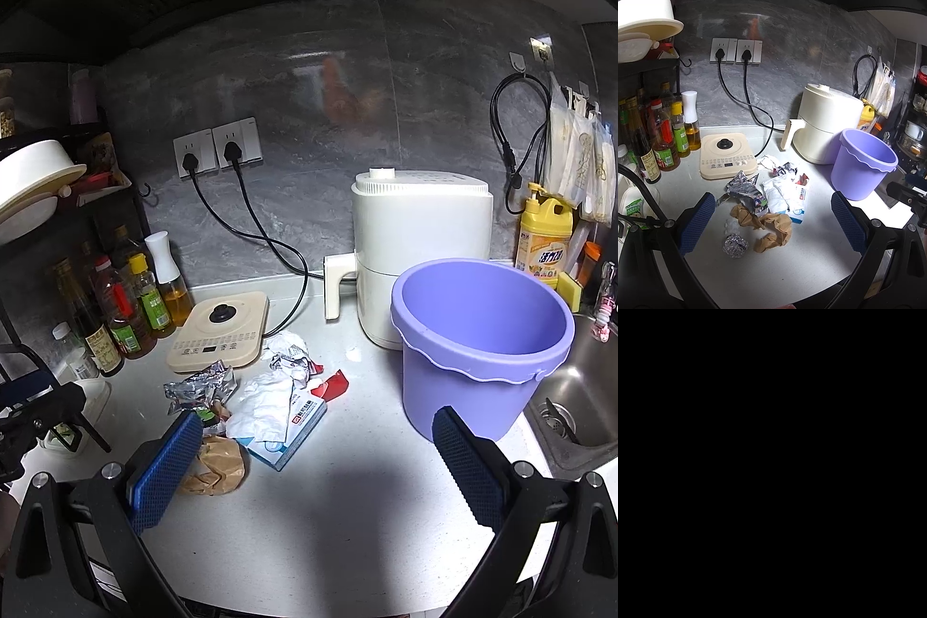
**Question:** How far off is the box at (x=290, y=430) from whoever took this picture?
(A) 20.0 centimeters
(B) 31.9 centimeters
**Answer:** (B) 31.9 centimeters

**Question:** In three-dimensional space, how far apart are the box at (x=290, y=430) and the surface at (x=359, y=502)?
(A) 11.6 centimeters
(B) 7.0 centimeters
**Answer:** (A) 11.6 centimeters

**Question:** Estimate the camera's range to the brown paper at (x=217, y=467).
(A) 26.8 centimeters
(B) 16.9 centimeters
**Answer:** (A) 26.8 centimeters

**Question:** I'm trying to figure out if the surface at (x=191, y=501) or the surface at (x=484, y=153) is closer to the camera. Which?
(A) the surface at (x=191, y=501)
(B) the surface at (x=484, y=153)
**Answer:** (A) the surface at (x=191, y=501)

